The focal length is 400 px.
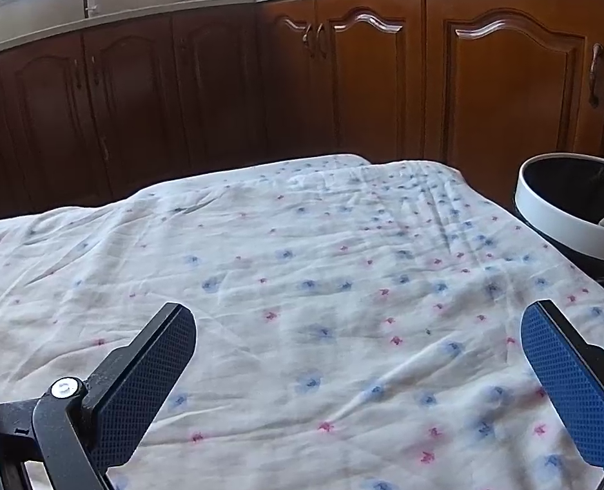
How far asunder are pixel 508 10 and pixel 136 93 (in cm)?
125.8

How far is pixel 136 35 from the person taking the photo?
121.3cm

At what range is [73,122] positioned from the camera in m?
1.236

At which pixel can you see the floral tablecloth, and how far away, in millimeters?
(309, 315), 267 millimeters

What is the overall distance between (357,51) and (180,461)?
105.3 centimetres

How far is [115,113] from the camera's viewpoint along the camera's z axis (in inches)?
51.49

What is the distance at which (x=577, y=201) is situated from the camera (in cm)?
40.0

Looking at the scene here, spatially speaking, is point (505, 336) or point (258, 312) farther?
point (258, 312)

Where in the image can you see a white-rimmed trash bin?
[599, 218]

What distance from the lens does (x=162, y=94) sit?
1370 millimetres

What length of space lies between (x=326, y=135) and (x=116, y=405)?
1.263 m

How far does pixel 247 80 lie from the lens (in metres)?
1.514

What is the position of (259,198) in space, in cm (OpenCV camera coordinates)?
(-4.6, -4.9, 42.1)

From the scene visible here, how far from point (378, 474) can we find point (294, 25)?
1342 millimetres

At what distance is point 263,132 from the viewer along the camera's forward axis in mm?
1662

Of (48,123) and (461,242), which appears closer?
(461,242)

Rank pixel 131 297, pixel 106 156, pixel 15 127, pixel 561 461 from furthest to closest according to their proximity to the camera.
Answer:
1. pixel 106 156
2. pixel 15 127
3. pixel 131 297
4. pixel 561 461

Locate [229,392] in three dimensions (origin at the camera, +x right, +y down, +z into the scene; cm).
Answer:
(-4.3, 8.6, 21.7)

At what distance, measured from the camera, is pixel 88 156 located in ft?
4.326
